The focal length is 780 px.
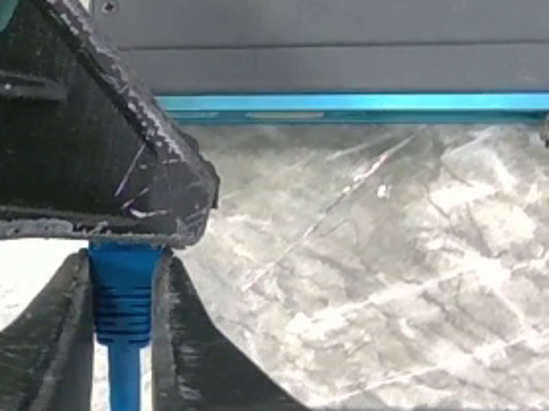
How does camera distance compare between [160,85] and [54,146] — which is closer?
[54,146]

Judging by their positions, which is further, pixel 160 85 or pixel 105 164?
pixel 160 85

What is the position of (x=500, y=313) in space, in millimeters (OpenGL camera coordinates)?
(77, -37, -286)

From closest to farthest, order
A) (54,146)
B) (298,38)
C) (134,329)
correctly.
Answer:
(54,146)
(134,329)
(298,38)

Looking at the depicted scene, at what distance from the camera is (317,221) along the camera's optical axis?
290mm

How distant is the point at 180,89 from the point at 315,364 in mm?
112

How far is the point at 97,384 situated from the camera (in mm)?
288

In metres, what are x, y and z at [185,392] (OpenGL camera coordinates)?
(-0.010, -0.020, -0.083)

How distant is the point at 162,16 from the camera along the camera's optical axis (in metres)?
0.251

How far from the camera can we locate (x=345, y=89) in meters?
0.248

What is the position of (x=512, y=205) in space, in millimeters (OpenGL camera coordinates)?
(82, 0, -288)

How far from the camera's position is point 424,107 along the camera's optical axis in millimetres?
248

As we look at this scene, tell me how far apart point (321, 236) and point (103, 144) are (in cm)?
17.6

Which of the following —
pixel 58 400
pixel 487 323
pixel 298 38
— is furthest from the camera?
pixel 487 323

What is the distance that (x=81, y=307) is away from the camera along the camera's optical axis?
11.5 cm

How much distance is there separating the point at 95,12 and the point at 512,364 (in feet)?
0.615

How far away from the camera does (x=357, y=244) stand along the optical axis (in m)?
0.289

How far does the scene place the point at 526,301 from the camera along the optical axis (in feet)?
0.939

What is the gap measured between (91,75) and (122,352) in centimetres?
5.8

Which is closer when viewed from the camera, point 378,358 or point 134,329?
point 134,329

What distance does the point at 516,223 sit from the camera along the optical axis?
0.945 ft

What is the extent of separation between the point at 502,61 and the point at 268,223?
97 mm
